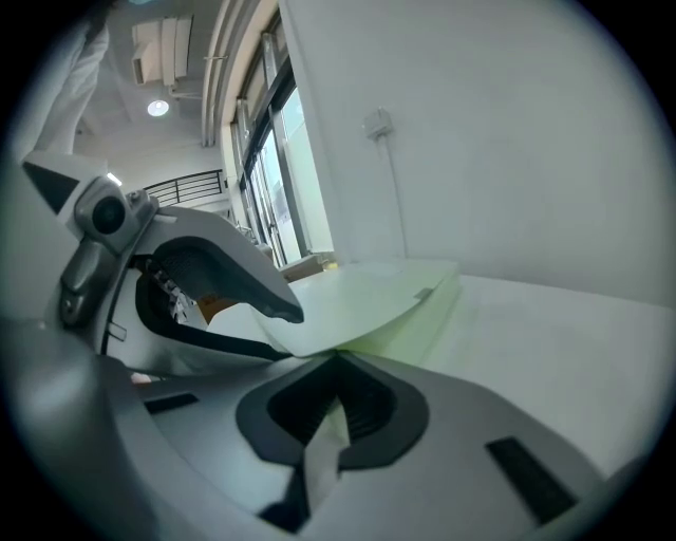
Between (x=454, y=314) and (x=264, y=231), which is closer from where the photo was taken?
(x=454, y=314)

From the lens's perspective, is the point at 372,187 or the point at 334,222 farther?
the point at 334,222

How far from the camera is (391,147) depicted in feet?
1.39

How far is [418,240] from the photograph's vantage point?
1.550ft

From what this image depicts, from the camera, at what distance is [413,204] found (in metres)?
0.45

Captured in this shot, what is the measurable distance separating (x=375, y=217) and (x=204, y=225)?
1.851 feet

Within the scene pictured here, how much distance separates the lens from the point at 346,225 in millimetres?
698

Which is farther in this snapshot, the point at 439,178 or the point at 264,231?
the point at 264,231

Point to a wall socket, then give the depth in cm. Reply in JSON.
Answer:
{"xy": [378, 124], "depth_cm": 39.7}

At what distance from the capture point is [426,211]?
0.42m

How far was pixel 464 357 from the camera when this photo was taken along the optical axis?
0.463 ft

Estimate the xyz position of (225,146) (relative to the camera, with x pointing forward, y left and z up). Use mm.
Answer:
(3081, 3168, 3381)

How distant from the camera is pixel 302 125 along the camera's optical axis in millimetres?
1160

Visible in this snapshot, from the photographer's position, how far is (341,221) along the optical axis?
0.70 m

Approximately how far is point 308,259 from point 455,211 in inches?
26.16

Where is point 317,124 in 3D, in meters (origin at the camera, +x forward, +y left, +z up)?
(0.586, 0.112, 0.688)

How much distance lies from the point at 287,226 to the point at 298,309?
2.08 meters

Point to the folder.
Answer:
(369,296)

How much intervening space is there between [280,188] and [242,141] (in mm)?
2528
